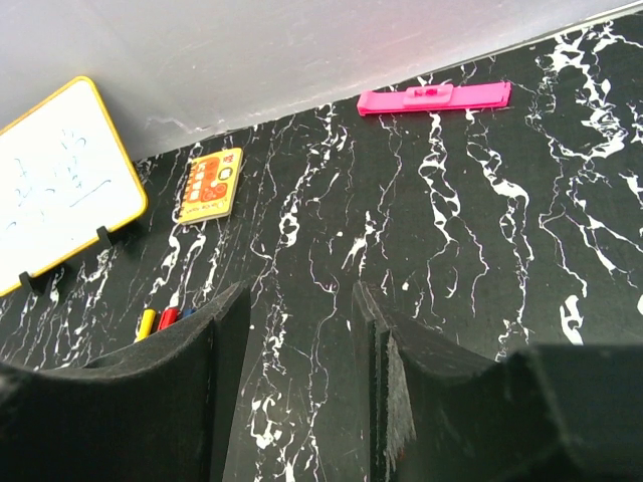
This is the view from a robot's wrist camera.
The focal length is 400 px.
When the spot at pixel column 327, row 393 and the spot at pixel column 43, row 270 are compared by camera distance, the farther is the spot at pixel column 43, row 270.
The depth of the spot at pixel column 579, row 46 is 37.4 cm.
Between the spot at pixel column 614, row 179 and the spot at pixel column 179, row 327, the one that comes first in depth is the spot at pixel column 179, row 327.
The vector from the spot at pixel column 579, row 46 to the spot at pixel column 43, row 270 has a length of 70.5 cm.
Taking depth into account, the spot at pixel column 60, row 49 and the spot at pixel column 614, row 179 are 63.8 cm apart.
